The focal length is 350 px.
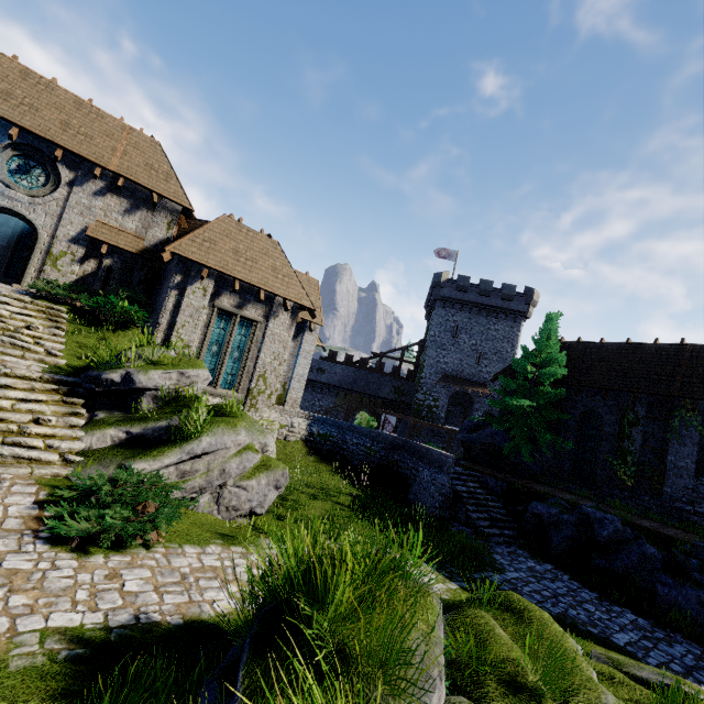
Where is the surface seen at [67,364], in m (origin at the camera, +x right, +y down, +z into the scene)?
(-8.54, 0.38, 10.57)

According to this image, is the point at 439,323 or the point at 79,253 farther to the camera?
the point at 439,323

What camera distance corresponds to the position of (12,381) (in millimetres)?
8219

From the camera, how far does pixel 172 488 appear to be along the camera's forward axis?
723 centimetres

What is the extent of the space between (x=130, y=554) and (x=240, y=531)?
3081 millimetres

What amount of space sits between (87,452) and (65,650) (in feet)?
16.9

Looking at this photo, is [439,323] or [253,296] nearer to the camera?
[253,296]

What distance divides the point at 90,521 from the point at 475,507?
13523 mm

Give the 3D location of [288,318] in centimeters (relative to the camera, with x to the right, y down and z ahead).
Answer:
(-314, -167, 1748)

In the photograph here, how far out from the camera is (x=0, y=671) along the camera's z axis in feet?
11.2

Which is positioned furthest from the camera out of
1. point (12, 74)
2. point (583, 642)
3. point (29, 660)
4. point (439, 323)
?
point (439, 323)

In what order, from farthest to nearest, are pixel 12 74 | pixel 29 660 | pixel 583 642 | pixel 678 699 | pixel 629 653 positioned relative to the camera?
pixel 12 74 → pixel 629 653 → pixel 583 642 → pixel 678 699 → pixel 29 660

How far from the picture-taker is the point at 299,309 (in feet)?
62.2

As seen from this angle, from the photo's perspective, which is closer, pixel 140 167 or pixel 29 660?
pixel 29 660

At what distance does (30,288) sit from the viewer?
41.4 feet

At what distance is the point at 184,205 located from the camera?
55.0ft

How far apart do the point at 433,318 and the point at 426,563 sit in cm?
3336

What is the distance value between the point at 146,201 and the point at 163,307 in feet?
19.2

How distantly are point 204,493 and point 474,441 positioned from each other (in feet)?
53.5

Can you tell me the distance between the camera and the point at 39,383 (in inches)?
341

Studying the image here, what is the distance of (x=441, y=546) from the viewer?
1105cm

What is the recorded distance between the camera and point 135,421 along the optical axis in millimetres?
8828

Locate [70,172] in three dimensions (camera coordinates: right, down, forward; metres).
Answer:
(-11.64, -7.45, 14.58)
